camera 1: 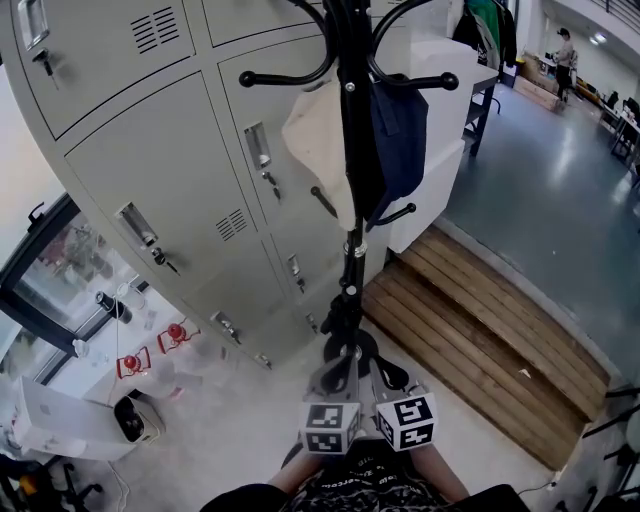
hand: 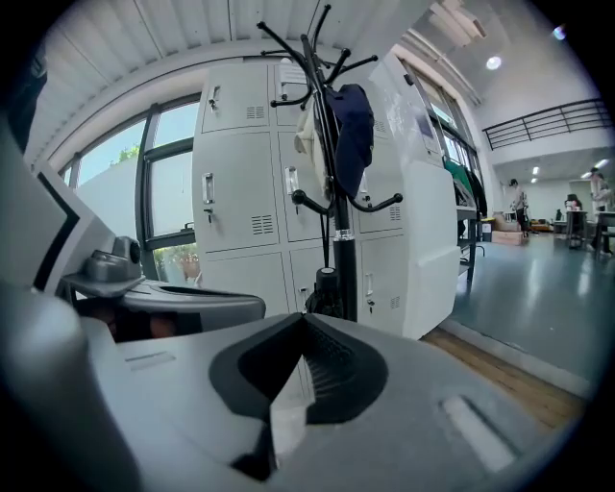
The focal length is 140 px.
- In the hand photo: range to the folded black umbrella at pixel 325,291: 254 mm
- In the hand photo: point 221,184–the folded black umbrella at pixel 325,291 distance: 461 mm
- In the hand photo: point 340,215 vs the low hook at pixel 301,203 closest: the low hook at pixel 301,203
